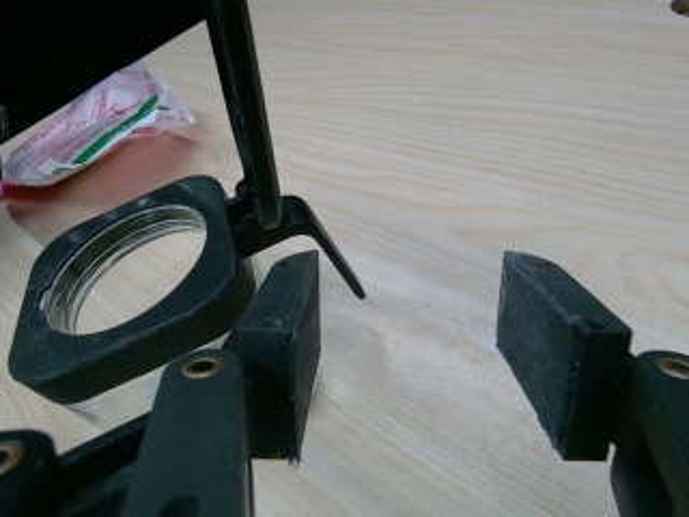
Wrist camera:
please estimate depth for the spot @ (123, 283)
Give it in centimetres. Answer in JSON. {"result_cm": 28.6}
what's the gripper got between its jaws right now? nothing, they're empty
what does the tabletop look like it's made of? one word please wood
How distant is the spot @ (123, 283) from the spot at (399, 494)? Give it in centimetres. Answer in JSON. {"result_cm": 20.6}
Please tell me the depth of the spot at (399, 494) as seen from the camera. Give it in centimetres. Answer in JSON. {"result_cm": 16.2}
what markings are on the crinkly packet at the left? it has pinkish-red print on white with a green stripe.
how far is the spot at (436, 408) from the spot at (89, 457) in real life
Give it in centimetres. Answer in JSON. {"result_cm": 13.8}
